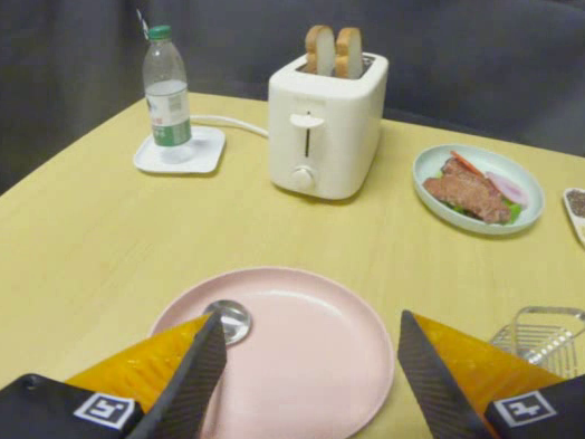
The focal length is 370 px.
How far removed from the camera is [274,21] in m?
0.676

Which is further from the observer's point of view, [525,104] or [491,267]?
[525,104]

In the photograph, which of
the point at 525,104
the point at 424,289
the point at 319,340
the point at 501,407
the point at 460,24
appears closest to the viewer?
the point at 501,407

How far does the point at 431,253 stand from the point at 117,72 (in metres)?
0.898

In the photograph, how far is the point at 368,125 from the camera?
0.426m

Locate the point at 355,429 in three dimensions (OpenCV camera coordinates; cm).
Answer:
(4.2, 18.6, 23.2)

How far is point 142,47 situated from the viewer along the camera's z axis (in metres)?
0.821

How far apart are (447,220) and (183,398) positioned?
42.1 centimetres

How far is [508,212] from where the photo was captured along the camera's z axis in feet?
1.248

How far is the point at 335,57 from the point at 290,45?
0.332 meters

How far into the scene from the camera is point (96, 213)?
0.448m

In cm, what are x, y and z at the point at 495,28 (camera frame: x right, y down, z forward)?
(38.6, -41.1, 52.9)

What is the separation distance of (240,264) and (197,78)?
25.99 inches

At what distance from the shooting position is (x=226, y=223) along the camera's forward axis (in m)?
0.441

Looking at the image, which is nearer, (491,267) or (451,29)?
(491,267)

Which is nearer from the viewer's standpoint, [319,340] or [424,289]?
[319,340]

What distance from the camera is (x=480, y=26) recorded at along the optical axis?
1.763 feet

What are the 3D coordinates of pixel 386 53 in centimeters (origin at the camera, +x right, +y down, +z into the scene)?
(18.7, -38.2, 64.7)

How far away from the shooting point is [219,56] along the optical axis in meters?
0.773

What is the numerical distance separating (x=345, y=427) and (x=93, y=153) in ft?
1.954

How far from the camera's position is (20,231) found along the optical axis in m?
0.412

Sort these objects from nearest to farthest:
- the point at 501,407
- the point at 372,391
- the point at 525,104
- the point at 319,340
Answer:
the point at 501,407
the point at 372,391
the point at 319,340
the point at 525,104

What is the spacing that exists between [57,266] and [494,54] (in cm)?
82.6
